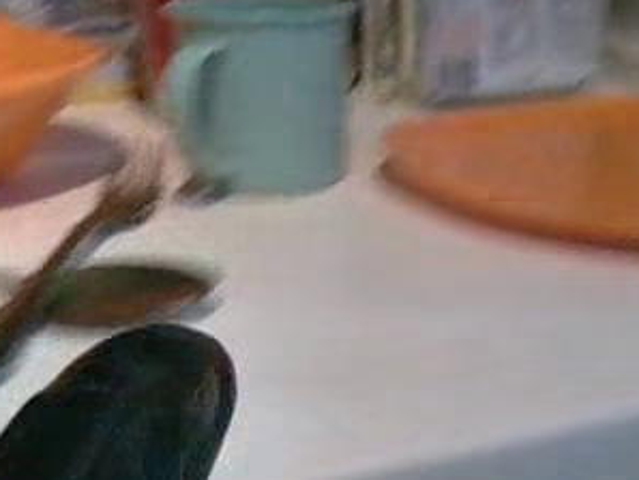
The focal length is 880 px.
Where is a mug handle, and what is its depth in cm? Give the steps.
Position in the image: (185, 99)
Opposite edges: (183, 138), (195, 36)
Apparent span = sqrt((195 - 183)^2 + (138 - 36)^2) = 103 px
Actual span ≈ 4.3 cm
Distance = focal length * actual span / apparent span = 880 * 4.3 / 103 = 36.7 cm
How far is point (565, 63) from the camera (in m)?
0.578
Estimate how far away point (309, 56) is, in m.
0.380
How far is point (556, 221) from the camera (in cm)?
34.8
